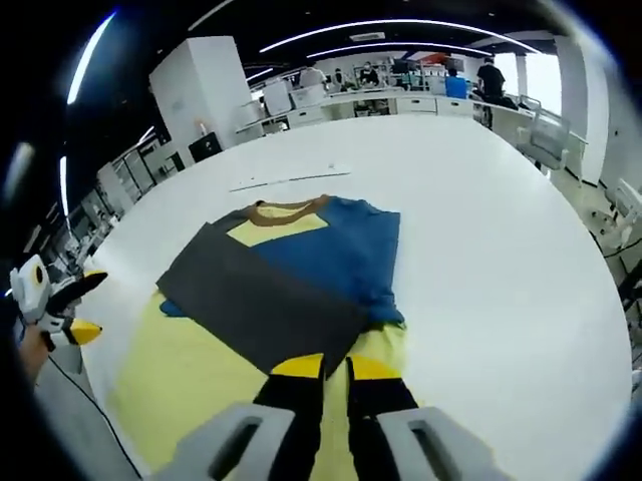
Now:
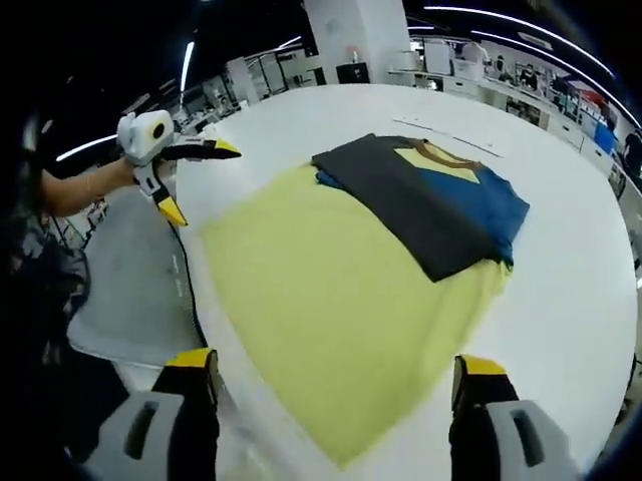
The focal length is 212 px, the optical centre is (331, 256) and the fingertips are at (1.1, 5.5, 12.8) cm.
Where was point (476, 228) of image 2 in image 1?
[336, 296]
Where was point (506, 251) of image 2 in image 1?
[385, 309]
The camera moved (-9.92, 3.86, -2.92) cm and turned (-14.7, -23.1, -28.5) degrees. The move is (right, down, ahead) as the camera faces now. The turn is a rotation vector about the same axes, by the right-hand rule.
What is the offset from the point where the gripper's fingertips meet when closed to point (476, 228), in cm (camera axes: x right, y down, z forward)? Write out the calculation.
Same point in image 1: (336, 296)
Lens distortion: too large to triangulate
Depth ≈ 20.0 cm
Right of the camera ≈ 16.6 cm
Down from the camera ≈ -3.2 cm
Offset = (right, down, depth) - fingertips = (16.6, -3.2, 20.0) - (1.1, 5.5, 12.8) = (15.5, -8.7, 7.2) cm
Would closing now pinch that exact spot? no
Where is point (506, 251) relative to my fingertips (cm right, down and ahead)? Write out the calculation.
Same point in image 1: (385, 309)
Lens distortion: too large to triangulate
Depth ≈ 16.9 cm
Right of the camera ≈ 18.5 cm
Down from the camera ≈ -0.6 cm
Offset = (right, down, depth) - fingertips = (18.5, -0.6, 16.9) - (1.1, 5.5, 12.8) = (17.4, -6.1, 4.1) cm
Would closing now pinch that exact spot? no
